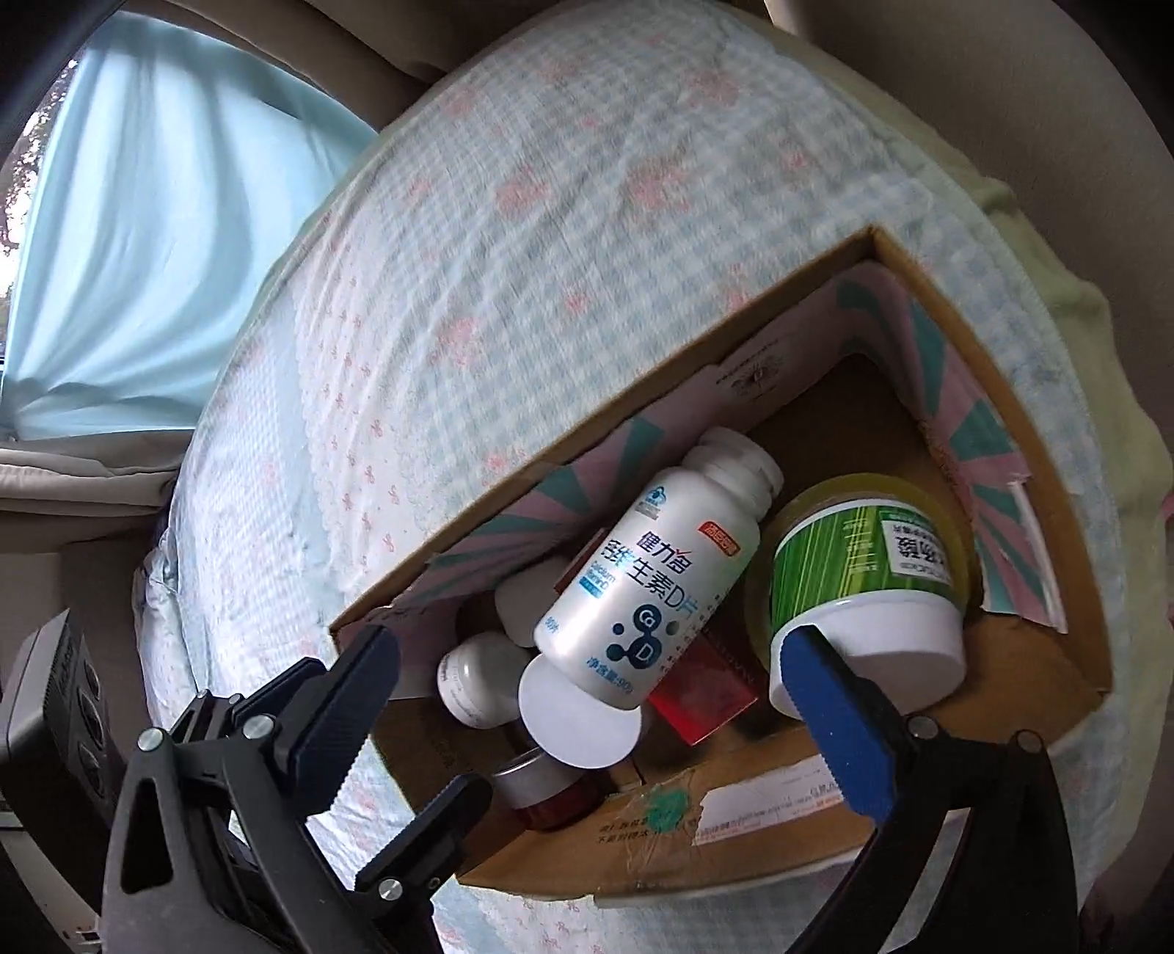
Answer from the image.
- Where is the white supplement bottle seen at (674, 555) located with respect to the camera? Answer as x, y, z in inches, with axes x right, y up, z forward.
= (1.1, -0.7, 5.7)
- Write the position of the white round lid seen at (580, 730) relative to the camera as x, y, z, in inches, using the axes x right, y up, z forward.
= (-0.1, -4.5, 8.0)
